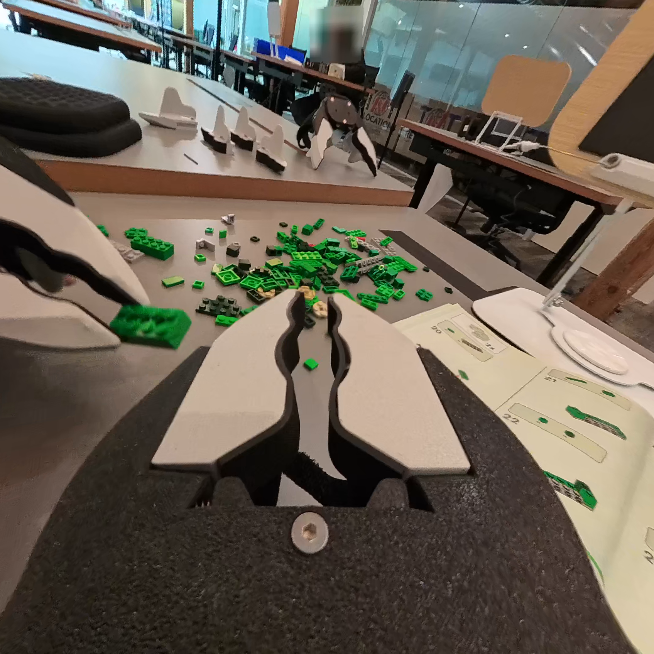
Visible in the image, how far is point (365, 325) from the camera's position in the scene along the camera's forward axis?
0.105 metres

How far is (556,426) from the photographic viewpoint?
221 millimetres

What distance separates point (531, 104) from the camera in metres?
1.451

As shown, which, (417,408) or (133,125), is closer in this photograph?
(417,408)

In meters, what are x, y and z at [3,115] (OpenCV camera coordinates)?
(-0.318, -0.207, 0.285)

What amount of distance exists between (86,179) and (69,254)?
27.8 cm

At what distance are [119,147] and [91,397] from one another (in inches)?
13.61

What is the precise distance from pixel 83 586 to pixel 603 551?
217 mm

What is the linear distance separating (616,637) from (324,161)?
68.2 cm

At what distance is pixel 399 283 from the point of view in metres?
0.348

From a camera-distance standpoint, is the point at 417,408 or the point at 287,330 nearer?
the point at 417,408

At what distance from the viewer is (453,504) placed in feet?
0.193

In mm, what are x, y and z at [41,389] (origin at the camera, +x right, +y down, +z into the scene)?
(-152, 33, 159)

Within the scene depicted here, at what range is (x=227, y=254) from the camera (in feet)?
1.012

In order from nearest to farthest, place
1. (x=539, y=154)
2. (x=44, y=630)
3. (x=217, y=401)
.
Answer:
(x=44, y=630) → (x=217, y=401) → (x=539, y=154)

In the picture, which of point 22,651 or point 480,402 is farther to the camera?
point 480,402

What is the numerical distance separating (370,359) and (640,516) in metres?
0.240

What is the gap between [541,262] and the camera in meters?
2.927

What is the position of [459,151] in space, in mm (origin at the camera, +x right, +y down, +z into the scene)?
(738, -986, 1753)

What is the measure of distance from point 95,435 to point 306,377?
122 mm

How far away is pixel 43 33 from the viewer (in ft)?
5.757

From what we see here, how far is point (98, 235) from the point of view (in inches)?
5.40

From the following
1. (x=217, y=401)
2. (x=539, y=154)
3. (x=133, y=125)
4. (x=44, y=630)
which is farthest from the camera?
(x=539, y=154)
